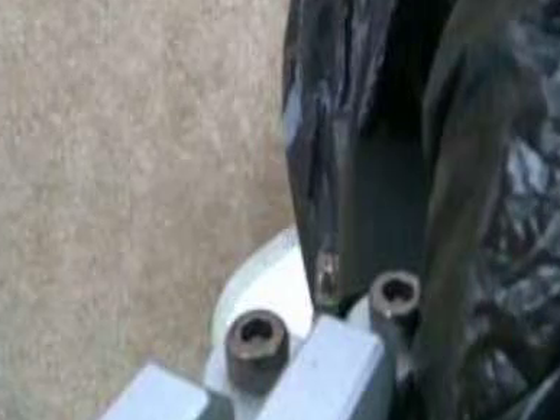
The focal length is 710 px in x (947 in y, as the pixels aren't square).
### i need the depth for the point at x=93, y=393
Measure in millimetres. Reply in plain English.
Its depth is about 442 millimeters.

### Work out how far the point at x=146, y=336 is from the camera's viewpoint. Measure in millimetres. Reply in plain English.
457 millimeters.

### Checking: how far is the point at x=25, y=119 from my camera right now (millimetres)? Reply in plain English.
Its depth is about 440 millimeters.

